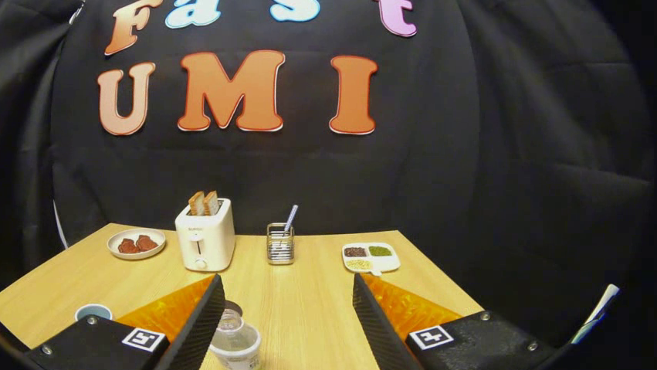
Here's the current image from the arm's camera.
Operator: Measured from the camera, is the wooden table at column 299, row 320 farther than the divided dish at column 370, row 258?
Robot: No
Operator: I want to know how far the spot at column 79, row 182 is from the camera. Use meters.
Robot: Around 0.657 meters
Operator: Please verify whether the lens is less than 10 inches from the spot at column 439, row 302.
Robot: No
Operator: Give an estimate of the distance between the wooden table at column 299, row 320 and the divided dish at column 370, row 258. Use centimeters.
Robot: Around 28.6 centimeters
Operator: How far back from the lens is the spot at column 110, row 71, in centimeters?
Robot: Around 59.1 centimeters
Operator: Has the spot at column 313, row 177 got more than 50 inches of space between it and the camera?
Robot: No
